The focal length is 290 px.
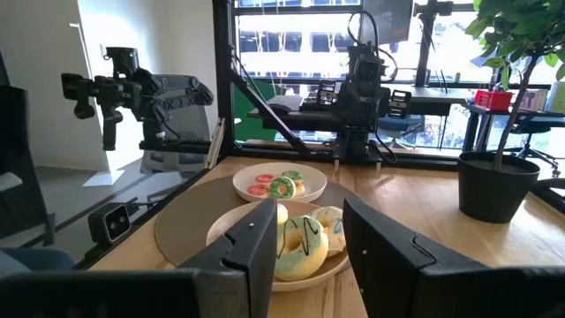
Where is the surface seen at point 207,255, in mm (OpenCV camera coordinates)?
(-17, 21, 63)

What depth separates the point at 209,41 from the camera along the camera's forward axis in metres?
2.996

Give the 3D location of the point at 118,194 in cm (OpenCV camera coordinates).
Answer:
(-140.9, 29.1, 237.9)

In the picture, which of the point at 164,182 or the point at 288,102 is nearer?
the point at 288,102

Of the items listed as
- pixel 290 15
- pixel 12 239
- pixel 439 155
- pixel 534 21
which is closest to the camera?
pixel 534 21

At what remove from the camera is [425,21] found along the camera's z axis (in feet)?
4.368

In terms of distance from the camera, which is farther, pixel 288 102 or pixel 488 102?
pixel 488 102

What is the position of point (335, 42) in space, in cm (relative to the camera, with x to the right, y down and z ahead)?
(53.9, -132.1, 322.7)

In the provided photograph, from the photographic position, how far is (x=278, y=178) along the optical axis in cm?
54.6

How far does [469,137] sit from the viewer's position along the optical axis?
253.1cm

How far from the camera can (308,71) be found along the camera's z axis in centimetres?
334.6

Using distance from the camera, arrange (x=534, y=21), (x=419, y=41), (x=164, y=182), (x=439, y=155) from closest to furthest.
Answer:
(x=534, y=21) → (x=439, y=155) → (x=419, y=41) → (x=164, y=182)

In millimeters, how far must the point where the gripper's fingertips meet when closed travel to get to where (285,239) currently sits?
267

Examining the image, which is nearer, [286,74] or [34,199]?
[34,199]

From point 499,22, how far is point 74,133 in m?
3.097

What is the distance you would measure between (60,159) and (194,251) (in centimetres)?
303.9

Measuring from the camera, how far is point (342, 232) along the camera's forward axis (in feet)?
1.222

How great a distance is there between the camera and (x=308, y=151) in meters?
0.782

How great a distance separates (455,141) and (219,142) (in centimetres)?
282.0

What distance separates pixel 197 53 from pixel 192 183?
2804 mm

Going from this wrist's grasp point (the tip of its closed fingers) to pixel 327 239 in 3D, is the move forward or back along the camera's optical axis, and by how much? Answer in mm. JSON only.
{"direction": "forward", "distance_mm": 240}

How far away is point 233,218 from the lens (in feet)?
1.477

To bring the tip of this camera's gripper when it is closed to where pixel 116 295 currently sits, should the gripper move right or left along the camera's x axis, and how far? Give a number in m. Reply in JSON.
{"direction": "left", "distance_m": 0.031}

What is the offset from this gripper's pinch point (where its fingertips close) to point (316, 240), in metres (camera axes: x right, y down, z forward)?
(0.024, 0.076, 0.227)

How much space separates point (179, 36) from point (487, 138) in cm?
325.5

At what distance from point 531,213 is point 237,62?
727 millimetres

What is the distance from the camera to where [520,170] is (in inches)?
19.10
